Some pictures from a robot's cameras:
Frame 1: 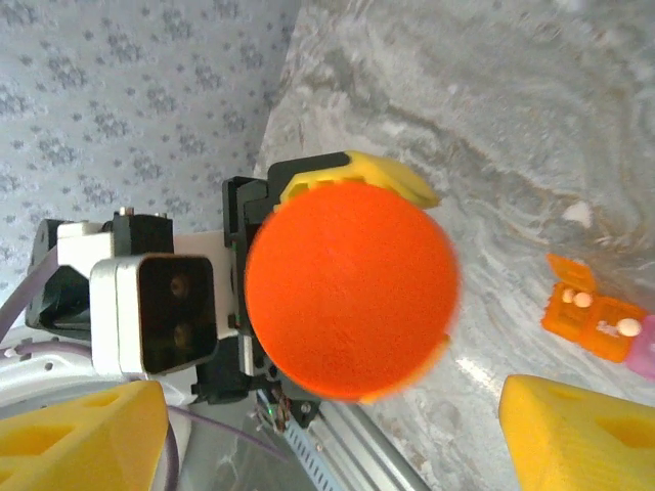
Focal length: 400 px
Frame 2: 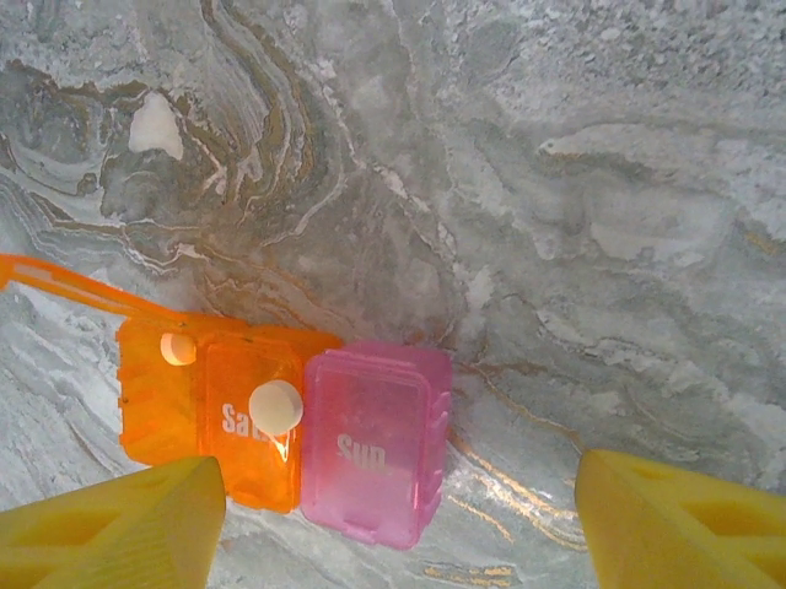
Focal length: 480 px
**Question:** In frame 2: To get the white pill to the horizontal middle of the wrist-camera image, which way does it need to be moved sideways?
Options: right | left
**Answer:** right

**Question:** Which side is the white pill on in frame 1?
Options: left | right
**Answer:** right

